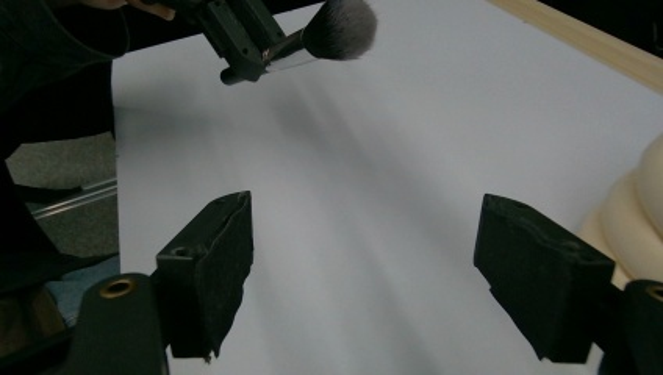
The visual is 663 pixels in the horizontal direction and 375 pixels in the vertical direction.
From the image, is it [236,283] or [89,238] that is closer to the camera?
[236,283]

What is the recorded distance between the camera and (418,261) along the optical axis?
0.791 ft

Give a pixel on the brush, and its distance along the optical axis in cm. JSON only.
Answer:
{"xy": [336, 28], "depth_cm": 12.0}

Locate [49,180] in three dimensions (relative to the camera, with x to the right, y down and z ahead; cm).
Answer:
(-105.2, -2.6, 125.9)

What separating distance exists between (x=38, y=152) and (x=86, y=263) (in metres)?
1.395

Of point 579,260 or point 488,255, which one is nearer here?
point 579,260

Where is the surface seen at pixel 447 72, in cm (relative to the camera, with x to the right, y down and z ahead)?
(13.0, -12.7, 37.6)

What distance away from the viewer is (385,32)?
0.444m

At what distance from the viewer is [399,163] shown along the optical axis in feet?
0.986

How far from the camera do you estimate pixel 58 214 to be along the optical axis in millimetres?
1138

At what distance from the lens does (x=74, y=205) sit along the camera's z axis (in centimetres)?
116.0

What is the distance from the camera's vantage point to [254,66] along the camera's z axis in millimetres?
178

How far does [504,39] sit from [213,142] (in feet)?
1.179

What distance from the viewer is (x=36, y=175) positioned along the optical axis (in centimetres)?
128.1

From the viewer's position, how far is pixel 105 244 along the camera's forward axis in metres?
1.041

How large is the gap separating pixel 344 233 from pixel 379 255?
3.2 centimetres

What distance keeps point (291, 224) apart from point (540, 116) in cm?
25.4
